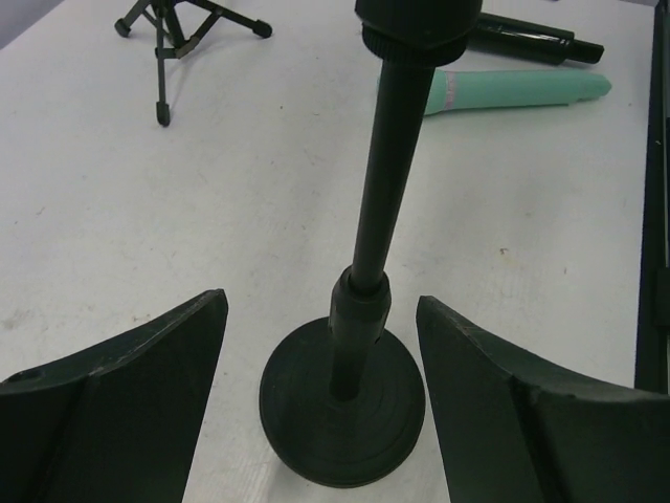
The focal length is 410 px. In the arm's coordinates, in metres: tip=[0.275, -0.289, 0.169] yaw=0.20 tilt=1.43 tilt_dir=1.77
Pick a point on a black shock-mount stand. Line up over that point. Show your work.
Black shock-mount stand: at (342, 397)
Going straight down, the gripper lands at: (329, 390)
Gap right in the image ≈ 0.009 m
Gap up in the image ≈ -0.003 m
Image right, in the arm's axes = (cos(yaw), sin(yaw)) = (cos(0.20), sin(0.20)) = (0.980, 0.199)
Image up, in the arm's axes = (-sin(yaw), cos(yaw)) = (-0.199, 0.980)
Move = gap right * image right + gap up * image up = 0.009 * (0.980, 0.199) + (-0.003) * (-0.199, 0.980) = (0.009, -0.001) m
Goal = tip + move = (0.275, -0.289) + (0.009, -0.001) = (0.284, -0.290) m
Length of the move = sqrt(0.009^2 + (-0.001)^2) = 0.009 m
Already lined up (within 0.02 m)? 0.009 < 0.02, so yes
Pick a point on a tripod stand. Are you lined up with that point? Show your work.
Tripod stand: at (173, 26)
Going straight down, the gripper lands at: (329, 390)
Gap right in the image ≈ -0.166 m
Gap up in the image ≈ 0.355 m
Image right, in the arm's axes = (cos(yaw), sin(yaw)) = (cos(0.20), sin(0.20)) = (0.980, 0.199)
Image up, in the arm's axes = (-sin(yaw), cos(yaw)) = (-0.199, 0.980)
Move = gap right * image right + gap up * image up = -0.166 * (0.980, 0.199) + 0.355 * (-0.199, 0.980) = (-0.233, 0.315) m
Goal = tip + move = (0.275, -0.289) + (-0.233, 0.315) = (0.042, 0.026) m
Length of the move = sqrt((-0.233)^2 + 0.315^2) = 0.392 m
Lined up (within 0.02 m)? 0.392 >= 0.02, so no
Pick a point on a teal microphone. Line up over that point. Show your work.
Teal microphone: at (527, 88)
Going straight down, the gripper lands at: (329, 390)
Gap right in the image ≈ 0.192 m
Gap up in the image ≈ 0.292 m
Image right, in the arm's axes = (cos(yaw), sin(yaw)) = (cos(0.20), sin(0.20)) = (0.980, 0.199)
Image up, in the arm's axes = (-sin(yaw), cos(yaw)) = (-0.199, 0.980)
Move = gap right * image right + gap up * image up = 0.192 * (0.980, 0.199) + 0.292 * (-0.199, 0.980) = (0.130, 0.324) m
Goal = tip + move = (0.275, -0.289) + (0.130, 0.324) = (0.405, 0.035) m
Length of the move = sqrt(0.130^2 + 0.324^2) = 0.349 m
Already lined up (within 0.02 m)? 0.349 >= 0.02, so no
